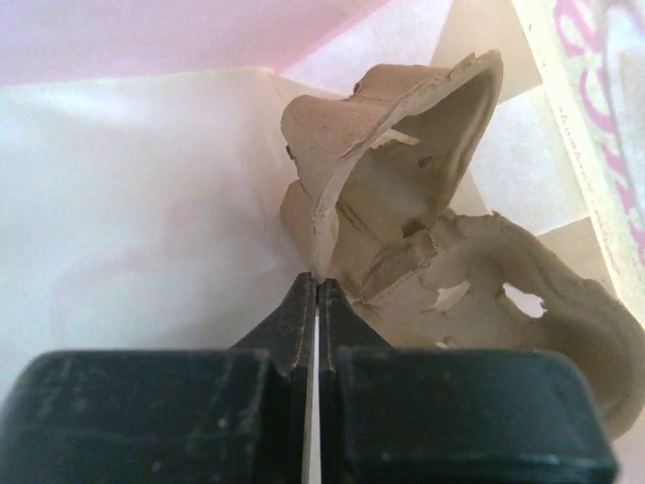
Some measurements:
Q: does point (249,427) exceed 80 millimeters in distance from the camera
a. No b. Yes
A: a
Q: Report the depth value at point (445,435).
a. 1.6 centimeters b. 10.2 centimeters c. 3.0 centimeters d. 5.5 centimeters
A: c
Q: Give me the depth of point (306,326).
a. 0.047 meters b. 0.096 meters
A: b
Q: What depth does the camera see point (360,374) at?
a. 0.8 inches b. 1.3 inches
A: b
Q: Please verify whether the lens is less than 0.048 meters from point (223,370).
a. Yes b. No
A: a
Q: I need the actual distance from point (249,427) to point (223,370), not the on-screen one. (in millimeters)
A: 5 millimeters
